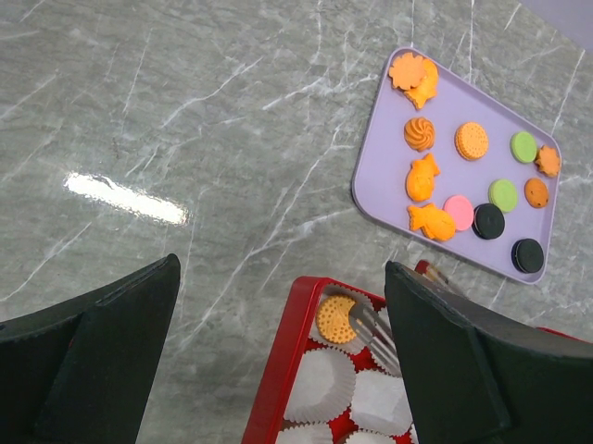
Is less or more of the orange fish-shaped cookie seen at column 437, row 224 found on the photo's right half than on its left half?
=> more
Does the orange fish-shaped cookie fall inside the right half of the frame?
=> yes
